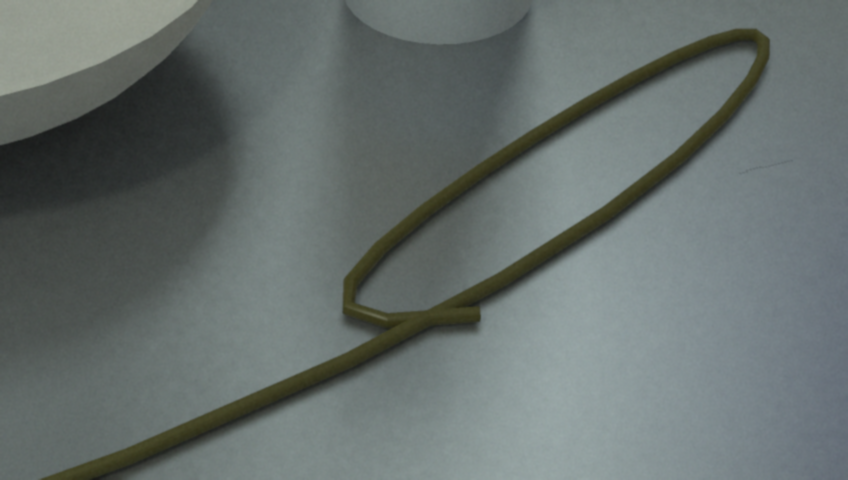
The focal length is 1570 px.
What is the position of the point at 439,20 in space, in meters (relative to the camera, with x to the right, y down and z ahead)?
(0.005, -0.065, 0.468)

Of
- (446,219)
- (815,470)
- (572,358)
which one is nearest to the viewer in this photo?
(815,470)

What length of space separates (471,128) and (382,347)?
92mm

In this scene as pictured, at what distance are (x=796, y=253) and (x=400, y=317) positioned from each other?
107 millimetres

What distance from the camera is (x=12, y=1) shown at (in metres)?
0.477

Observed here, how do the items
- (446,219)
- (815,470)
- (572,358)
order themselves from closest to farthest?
(815,470)
(572,358)
(446,219)

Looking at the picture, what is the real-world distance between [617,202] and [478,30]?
0.086 m

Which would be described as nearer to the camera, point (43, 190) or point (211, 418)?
point (211, 418)

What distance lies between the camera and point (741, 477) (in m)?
0.351

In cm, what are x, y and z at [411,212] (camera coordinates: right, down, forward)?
(-0.3, -0.7, 41.1)

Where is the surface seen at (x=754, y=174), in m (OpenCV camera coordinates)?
(0.091, -0.018, 0.431)

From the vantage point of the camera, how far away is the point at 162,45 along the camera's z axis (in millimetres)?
403

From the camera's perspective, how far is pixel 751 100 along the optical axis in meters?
0.457

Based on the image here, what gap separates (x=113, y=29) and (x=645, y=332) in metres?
0.187

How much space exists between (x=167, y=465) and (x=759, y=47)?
227 millimetres

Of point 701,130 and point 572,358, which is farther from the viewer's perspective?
point 701,130

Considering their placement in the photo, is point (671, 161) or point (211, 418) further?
point (671, 161)

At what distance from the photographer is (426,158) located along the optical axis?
1.419ft

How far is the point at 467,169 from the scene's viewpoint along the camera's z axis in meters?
0.430

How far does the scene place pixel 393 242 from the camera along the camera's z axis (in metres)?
0.403

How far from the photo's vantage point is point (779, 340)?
0.384 metres

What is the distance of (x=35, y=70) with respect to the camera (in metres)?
0.451

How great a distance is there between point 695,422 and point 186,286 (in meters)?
0.129
